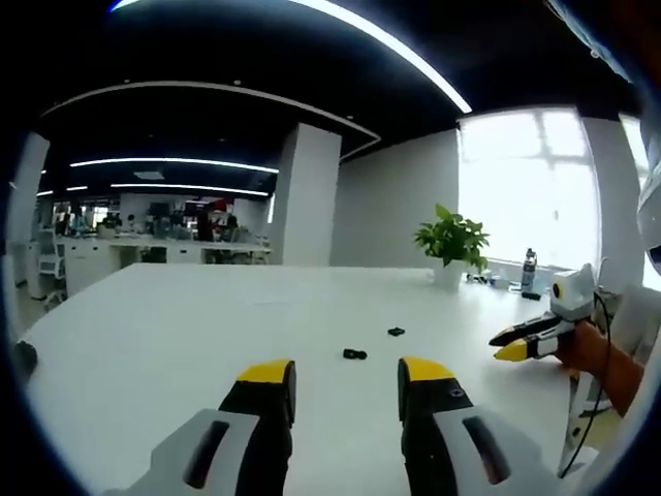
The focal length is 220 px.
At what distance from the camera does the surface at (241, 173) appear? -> 4.69 m
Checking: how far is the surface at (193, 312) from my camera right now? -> 0.30 m
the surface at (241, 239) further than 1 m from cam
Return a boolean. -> true
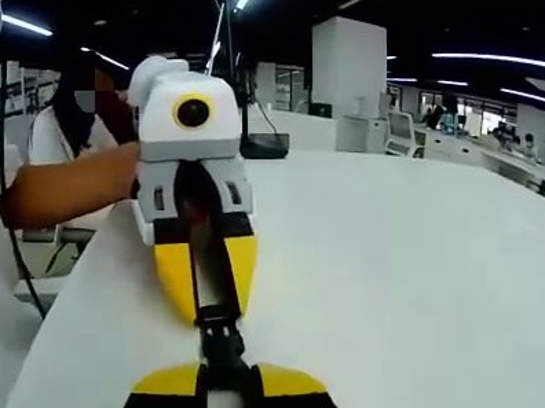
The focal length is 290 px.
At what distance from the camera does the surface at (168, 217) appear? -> 0.17 m
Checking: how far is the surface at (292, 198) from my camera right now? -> 0.37 m
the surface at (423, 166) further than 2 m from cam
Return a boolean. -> false
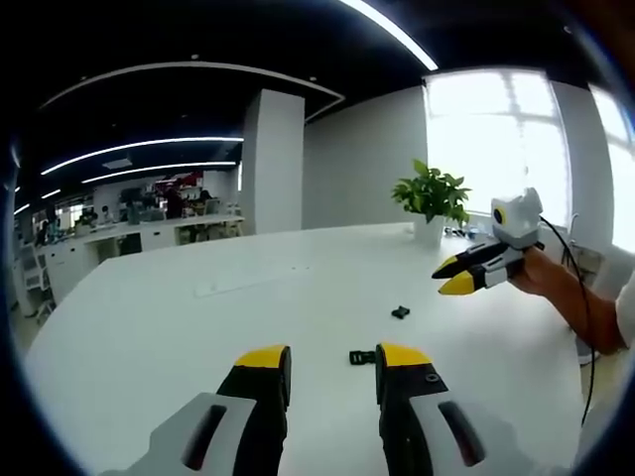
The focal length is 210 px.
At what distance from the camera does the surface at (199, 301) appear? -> 0.29 m
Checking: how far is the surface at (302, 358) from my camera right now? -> 0.19 m
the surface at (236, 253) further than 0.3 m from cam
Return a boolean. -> true
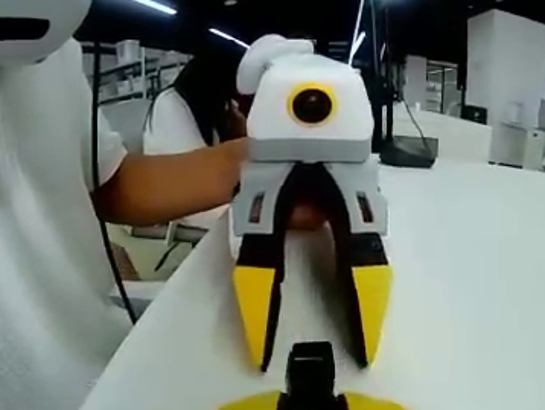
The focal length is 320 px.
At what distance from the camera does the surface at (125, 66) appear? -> 4.97 m
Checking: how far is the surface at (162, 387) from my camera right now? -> 0.13 m
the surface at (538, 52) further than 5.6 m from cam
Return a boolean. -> false
